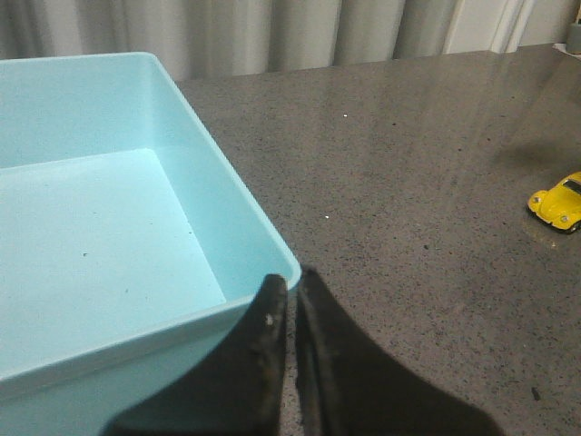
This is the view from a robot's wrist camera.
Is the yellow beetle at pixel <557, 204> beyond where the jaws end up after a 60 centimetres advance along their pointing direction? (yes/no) no
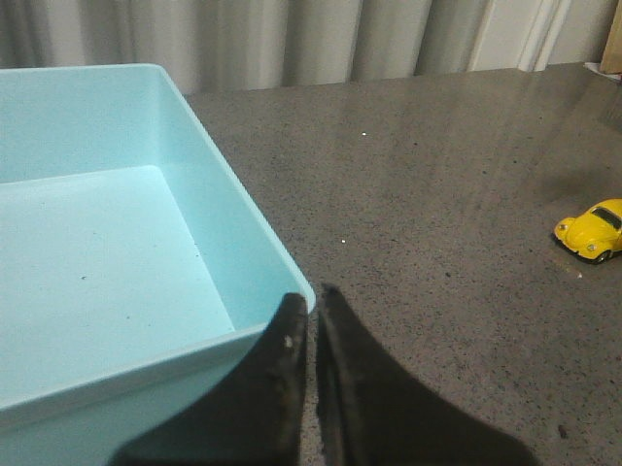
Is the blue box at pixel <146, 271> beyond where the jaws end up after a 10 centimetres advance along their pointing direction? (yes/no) yes
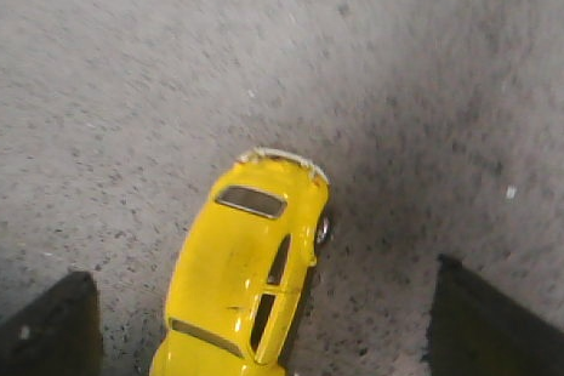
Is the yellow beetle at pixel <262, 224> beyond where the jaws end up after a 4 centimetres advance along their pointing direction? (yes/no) yes
